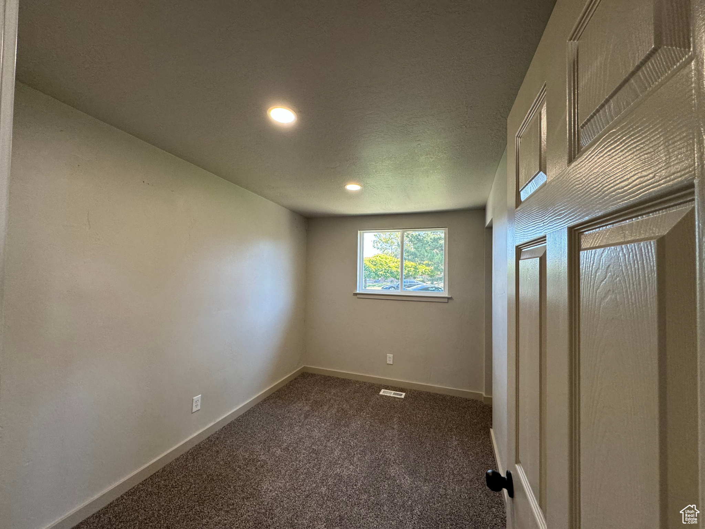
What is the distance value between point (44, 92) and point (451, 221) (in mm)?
3274

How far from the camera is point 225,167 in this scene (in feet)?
6.65

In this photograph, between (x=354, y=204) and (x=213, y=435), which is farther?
(x=354, y=204)

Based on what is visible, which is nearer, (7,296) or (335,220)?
(7,296)

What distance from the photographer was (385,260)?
353 cm

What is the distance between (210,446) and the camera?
2.06 metres

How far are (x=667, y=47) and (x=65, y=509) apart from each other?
2.55 meters

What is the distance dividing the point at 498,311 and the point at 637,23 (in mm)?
1991

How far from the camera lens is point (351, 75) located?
1018 mm

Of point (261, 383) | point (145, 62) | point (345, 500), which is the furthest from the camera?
point (261, 383)

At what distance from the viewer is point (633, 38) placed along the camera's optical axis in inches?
12.4

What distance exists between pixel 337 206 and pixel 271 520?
2.64 m

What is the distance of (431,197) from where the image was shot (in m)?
2.62

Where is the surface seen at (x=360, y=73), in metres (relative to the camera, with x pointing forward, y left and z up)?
(1.01, -0.03, 0.73)

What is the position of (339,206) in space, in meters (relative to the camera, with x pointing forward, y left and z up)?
(3.01, 0.14, 0.67)

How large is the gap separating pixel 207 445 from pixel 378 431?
55.1 inches

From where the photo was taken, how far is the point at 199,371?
211 cm

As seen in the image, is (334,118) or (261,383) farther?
(261,383)

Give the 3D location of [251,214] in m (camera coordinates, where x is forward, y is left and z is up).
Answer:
(2.64, 1.02, 0.50)

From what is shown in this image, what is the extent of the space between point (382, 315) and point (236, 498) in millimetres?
2256

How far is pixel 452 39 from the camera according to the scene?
0.86m

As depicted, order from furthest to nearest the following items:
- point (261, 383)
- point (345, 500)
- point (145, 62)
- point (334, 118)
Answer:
point (261, 383)
point (345, 500)
point (334, 118)
point (145, 62)

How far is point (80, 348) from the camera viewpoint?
55.2 inches
